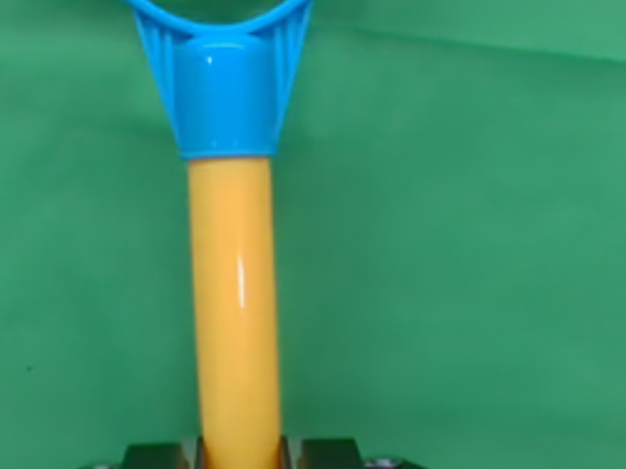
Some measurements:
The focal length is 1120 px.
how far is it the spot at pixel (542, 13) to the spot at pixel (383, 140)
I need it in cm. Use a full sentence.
The spot at pixel (383, 140) lies at a distance from the spot at pixel (542, 13) of about 5.3 centimeters.

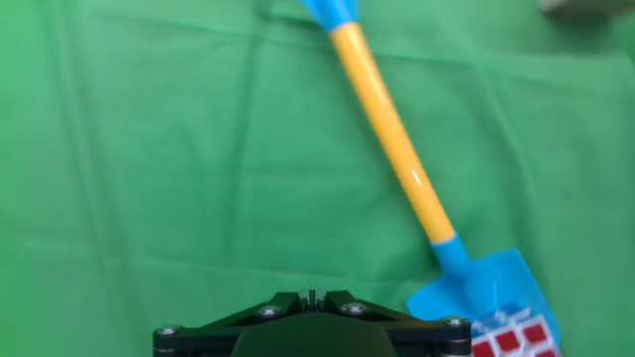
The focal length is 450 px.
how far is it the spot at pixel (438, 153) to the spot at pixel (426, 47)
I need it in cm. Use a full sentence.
The spot at pixel (426, 47) lies at a distance from the spot at pixel (438, 153) of about 8.3 centimeters.

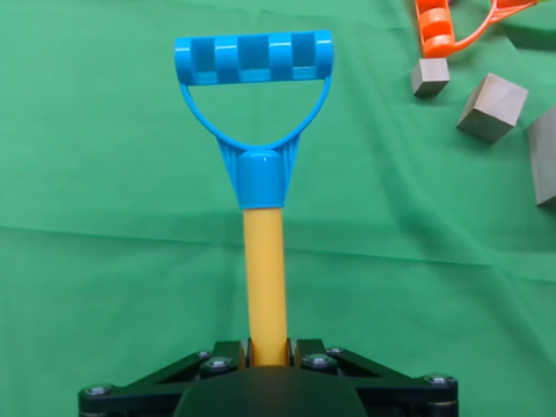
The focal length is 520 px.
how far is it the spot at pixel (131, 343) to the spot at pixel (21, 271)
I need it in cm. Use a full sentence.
The spot at pixel (21, 271) lies at a distance from the spot at pixel (131, 343) of about 8.3 centimeters.

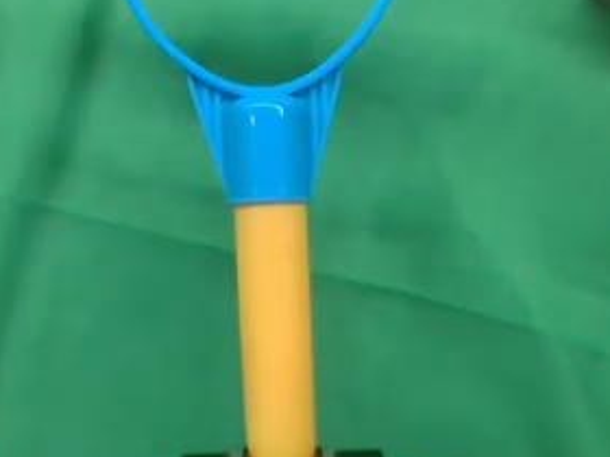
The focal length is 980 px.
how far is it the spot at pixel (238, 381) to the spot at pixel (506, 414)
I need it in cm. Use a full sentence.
The spot at pixel (506, 414) lies at a distance from the spot at pixel (238, 381) of about 8.4 centimeters.

